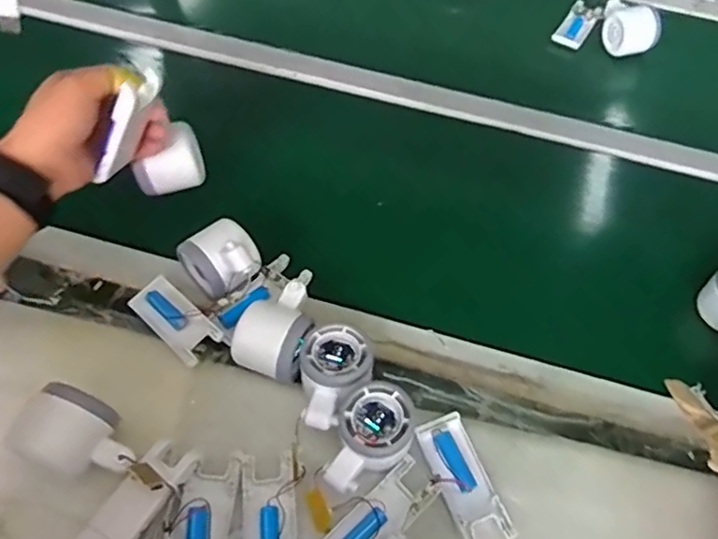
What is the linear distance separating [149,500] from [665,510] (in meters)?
0.39

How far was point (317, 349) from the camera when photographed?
48.3 cm

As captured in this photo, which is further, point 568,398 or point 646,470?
point 568,398

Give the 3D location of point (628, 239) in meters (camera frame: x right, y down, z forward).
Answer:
(0.364, -0.041, 0.785)

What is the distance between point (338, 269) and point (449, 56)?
348 millimetres

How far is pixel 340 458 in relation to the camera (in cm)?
44.8

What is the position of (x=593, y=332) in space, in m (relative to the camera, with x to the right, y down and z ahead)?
(0.322, 0.087, 0.799)

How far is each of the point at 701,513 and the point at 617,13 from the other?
63.5 centimetres

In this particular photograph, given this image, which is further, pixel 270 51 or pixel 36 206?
pixel 270 51

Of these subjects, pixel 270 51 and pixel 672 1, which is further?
pixel 672 1

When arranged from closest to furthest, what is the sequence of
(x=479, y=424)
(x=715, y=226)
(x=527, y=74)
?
(x=479, y=424)
(x=715, y=226)
(x=527, y=74)

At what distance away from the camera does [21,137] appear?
1.451 ft

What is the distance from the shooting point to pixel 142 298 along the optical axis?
1.830 ft

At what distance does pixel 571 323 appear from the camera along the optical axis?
0.82 m

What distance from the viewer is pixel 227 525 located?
44.9cm

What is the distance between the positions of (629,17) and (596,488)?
618 mm

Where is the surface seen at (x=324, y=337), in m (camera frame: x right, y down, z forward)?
(-0.027, 0.056, 0.489)

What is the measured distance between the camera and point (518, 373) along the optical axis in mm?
528

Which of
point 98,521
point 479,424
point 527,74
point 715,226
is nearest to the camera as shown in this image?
point 98,521

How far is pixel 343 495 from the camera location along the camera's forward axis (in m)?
0.44

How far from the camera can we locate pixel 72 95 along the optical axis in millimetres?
446

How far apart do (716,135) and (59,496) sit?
3.653ft

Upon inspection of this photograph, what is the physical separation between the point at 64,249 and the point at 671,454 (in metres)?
0.58
